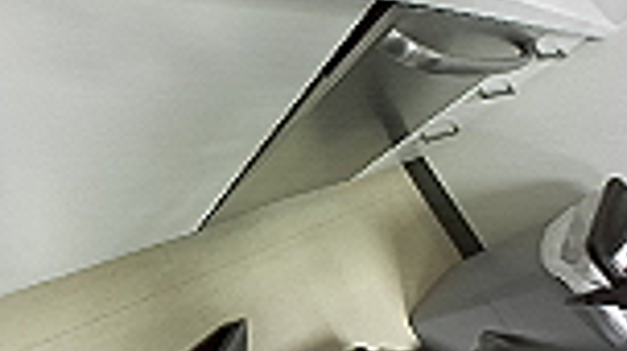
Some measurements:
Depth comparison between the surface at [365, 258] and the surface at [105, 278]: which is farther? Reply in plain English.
The surface at [365, 258].
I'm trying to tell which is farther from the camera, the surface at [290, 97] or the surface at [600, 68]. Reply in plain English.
The surface at [600, 68] is deeper.
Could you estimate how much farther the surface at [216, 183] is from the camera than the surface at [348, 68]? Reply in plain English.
Approximately 20.7 centimeters.
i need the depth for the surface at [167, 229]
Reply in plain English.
Maybe 83.7 centimeters.
